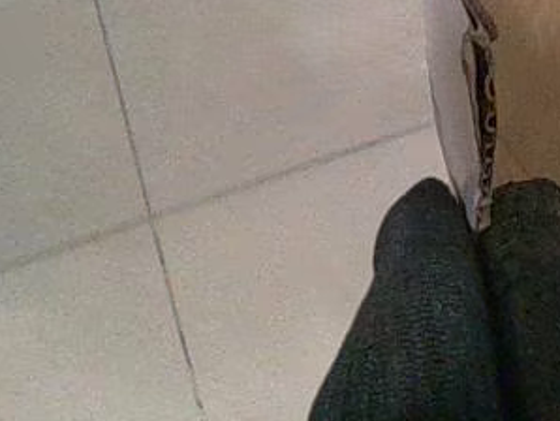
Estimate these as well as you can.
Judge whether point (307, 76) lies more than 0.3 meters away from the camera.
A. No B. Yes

B

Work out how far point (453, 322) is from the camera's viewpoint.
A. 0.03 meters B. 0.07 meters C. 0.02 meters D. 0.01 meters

B

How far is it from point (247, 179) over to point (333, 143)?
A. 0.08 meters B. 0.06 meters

A

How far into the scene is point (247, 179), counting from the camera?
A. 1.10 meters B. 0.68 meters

B

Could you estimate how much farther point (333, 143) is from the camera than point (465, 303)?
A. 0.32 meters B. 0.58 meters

B

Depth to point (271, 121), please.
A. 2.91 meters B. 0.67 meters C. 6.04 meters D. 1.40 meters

B

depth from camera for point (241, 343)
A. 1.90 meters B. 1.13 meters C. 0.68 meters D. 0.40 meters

C

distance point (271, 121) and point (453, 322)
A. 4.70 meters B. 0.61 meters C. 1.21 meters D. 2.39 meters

B

